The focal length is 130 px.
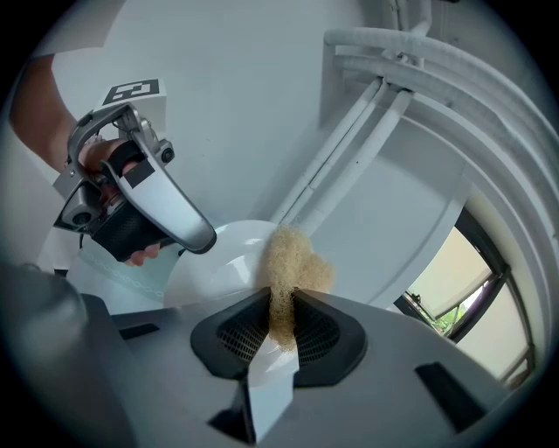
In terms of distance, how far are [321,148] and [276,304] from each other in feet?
2.53

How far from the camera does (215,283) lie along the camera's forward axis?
93mm

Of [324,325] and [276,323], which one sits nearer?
[324,325]

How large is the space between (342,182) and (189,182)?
0.78m

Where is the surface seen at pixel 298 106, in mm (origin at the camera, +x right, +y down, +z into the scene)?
(116, -743, 670)

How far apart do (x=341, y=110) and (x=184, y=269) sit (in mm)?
1314

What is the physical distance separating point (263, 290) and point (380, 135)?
823 millimetres

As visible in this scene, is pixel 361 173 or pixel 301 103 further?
pixel 301 103

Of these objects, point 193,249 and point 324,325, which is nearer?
point 324,325

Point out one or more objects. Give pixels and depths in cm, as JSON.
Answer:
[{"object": "scrubber", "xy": [289, 270], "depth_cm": 10.6}]

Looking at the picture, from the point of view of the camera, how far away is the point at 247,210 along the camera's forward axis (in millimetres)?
1014

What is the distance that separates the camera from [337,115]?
82.6 centimetres

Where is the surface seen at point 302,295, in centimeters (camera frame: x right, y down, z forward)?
(1.7, 5.4, 9.3)

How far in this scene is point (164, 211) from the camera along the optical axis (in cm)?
6.7

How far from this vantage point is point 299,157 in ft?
3.09

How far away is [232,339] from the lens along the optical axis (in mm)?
56

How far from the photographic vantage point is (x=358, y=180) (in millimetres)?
723

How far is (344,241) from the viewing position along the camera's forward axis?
744 millimetres
